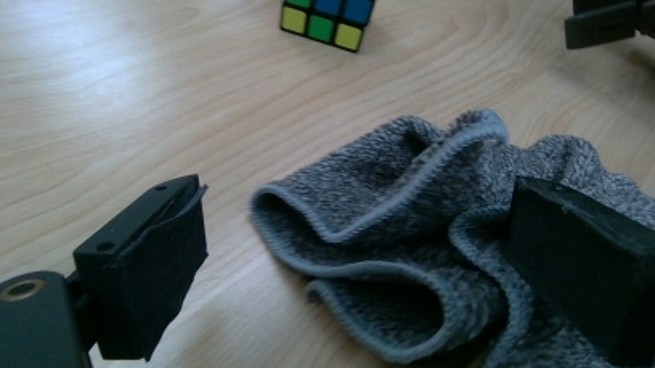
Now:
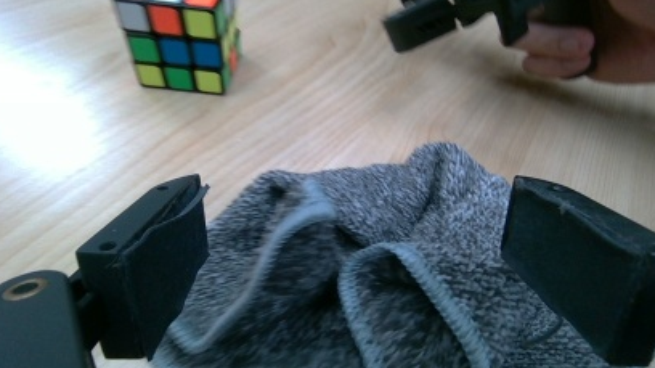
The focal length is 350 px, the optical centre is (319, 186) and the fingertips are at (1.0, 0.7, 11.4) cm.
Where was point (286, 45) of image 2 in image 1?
[412, 20]
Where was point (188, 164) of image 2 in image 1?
[327, 109]
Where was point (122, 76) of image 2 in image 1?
[262, 16]
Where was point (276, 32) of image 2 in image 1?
[403, 6]
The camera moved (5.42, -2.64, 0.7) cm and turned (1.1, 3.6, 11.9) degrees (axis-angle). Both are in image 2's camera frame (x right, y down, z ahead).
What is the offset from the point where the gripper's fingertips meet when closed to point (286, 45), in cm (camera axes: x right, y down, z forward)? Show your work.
Match in image 1: (412, 20)
Lens distortion: small
With the camera's turn undone = (412, 20) rotated by (-1.1, -3.6, -11.9) degrees = (354, 17)
Parallax in x = 354 - 286 = 68 px
Pixels from centre = 354 - 319 = 35 px
Depth = (focal length · move right - pixels from centre · move ahead) / parallax = (350 · 5.42 - 35 · 0.7) / 68 = (1897 - 24.5) / 68 = 1872.5 / 68 = 27.5 cm
Right of the camera = (x - centre x) · depth / focal length = (286 - 319) · 27.5 / 350 = -2.6 cm
Down from the camera = (y - centre y) · depth / focal length = (45 - 186) · 27.5 / 350 = -11.1 cm
From the fingertips = (right, down, depth) - fingertips = (-2.6, -11.1, 27.5) - (1.0, 0.7, 11.4) = (-3.6, -11.8, 16.1) cm
Would the fingertips close on that exact spot? no
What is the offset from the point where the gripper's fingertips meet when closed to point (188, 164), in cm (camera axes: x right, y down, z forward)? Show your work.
Match in image 1: (327, 109)
Lens distortion: small
With the camera's turn undone = (327, 109) rotated by (-1.1, -3.6, -11.9) degrees = (290, 118)
Parallax in x = 290 - 188 = 102 px
Pixels from centre = 290 - 319 = -29 px
Depth = (focal length · move right - pixels from centre · move ahead) / parallax = (350 · 5.42 - (-29) · 0.7) / 102 = (1897 - (-20.3)) / 102 = 1917.3 / 102 = 18.8 cm
Right of the camera = (x - centre x) · depth / focal length = (188 - 319) · 18.8 / 350 = -7.0 cm
Down from the camera = (y - centre y) · depth / focal length = (164 - 186) · 18.8 / 350 = -1.2 cm
From the fingertips = (right, down, depth) - fingertips = (-7.0, -1.2, 18.8) - (1.0, 0.7, 11.4) = (-8.0, -1.9, 7.4) cm
Would the fingertips close on that exact spot? no
